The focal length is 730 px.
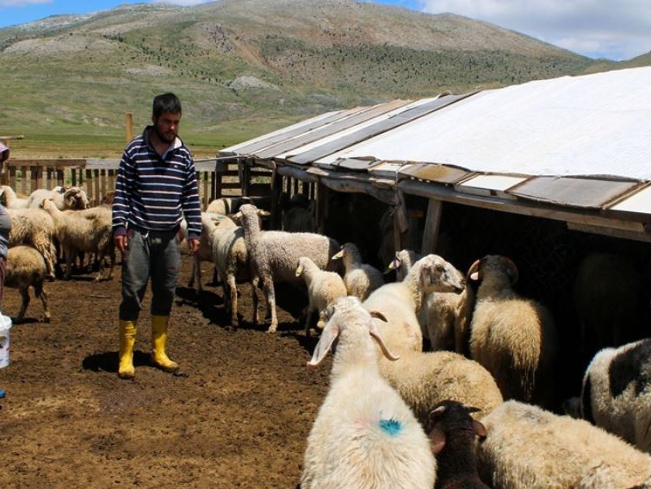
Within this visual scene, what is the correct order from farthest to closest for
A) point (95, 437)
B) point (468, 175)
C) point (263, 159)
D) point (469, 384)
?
1. point (263, 159)
2. point (468, 175)
3. point (95, 437)
4. point (469, 384)

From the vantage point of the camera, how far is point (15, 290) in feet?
39.3

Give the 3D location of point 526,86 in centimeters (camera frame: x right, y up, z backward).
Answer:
(343, 269, -1218)

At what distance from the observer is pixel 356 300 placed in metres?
5.70

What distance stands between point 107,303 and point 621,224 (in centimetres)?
809

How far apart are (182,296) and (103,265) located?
9.42 ft

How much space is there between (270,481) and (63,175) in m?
15.6

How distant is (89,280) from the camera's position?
12.9m

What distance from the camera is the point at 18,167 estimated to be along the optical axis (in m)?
20.6

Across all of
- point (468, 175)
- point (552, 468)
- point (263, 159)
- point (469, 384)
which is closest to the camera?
point (552, 468)

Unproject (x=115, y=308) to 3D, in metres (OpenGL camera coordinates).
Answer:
(-3.02, -0.91, -10.63)

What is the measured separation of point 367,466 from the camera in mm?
3626

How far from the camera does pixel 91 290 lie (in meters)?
12.0

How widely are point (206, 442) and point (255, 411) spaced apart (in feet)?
2.59

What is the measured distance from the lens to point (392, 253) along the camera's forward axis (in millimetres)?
11126

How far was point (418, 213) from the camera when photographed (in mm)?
9682

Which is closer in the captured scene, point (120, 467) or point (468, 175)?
point (120, 467)

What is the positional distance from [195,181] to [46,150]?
39.9m

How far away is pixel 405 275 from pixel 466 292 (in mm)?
1326

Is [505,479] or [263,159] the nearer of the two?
[505,479]

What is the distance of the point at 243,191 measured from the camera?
61.0 ft

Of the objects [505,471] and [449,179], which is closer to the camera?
[505,471]

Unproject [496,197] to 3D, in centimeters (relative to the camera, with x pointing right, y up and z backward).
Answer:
(154, 42, -650)
